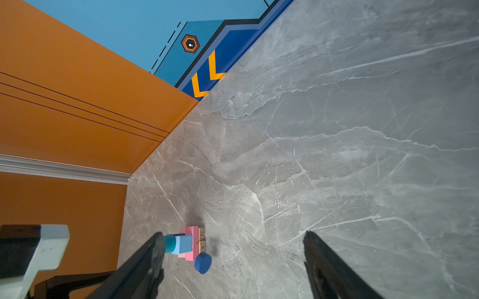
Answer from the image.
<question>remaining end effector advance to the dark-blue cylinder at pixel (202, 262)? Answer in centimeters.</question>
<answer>12.9cm.</answer>
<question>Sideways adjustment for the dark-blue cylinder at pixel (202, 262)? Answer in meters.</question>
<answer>Left 0.057m.</answer>
